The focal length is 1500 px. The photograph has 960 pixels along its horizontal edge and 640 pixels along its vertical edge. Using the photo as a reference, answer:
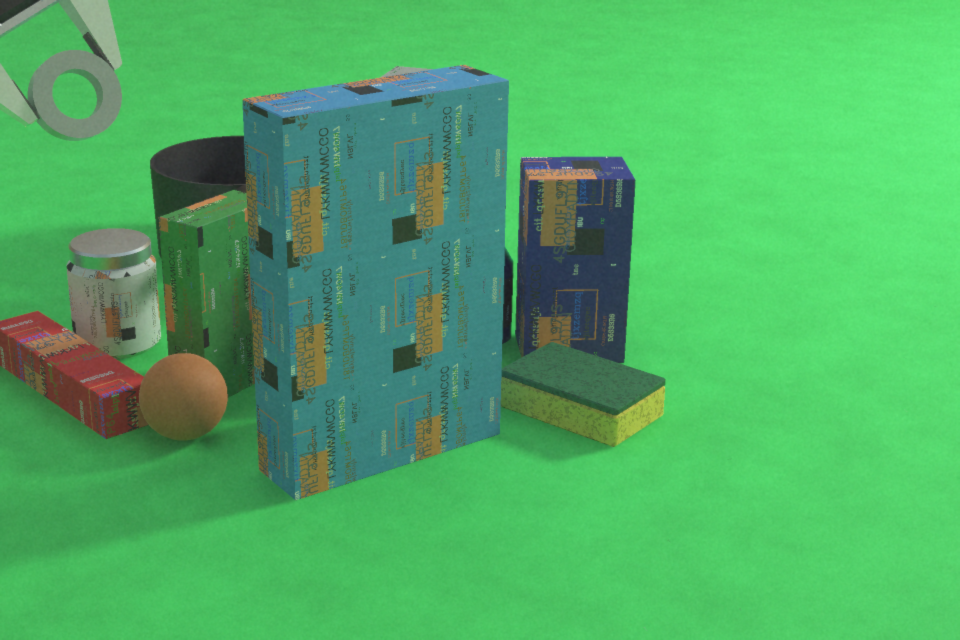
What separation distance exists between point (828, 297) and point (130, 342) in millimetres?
659

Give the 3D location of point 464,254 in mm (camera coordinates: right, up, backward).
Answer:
(-11, 48, -1095)

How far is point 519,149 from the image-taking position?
74.47 inches

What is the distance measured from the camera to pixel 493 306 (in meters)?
1.13

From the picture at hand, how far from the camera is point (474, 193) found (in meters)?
1.08

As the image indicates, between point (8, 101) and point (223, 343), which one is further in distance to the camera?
point (223, 343)

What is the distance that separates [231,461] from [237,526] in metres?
0.10

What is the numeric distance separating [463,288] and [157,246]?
21.65 inches

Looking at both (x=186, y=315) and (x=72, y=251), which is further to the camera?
(x=72, y=251)

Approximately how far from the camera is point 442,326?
3.625 feet

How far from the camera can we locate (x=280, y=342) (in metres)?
1.04

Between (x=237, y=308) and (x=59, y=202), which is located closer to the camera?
(x=237, y=308)

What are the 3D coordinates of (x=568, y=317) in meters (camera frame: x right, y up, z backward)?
(0.076, 0.002, -1.283)

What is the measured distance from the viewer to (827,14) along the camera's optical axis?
8.863 feet

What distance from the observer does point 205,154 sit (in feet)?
5.19

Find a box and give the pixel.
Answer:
(375, 271)

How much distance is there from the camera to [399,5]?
270.6 centimetres

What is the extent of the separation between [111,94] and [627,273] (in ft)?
1.59
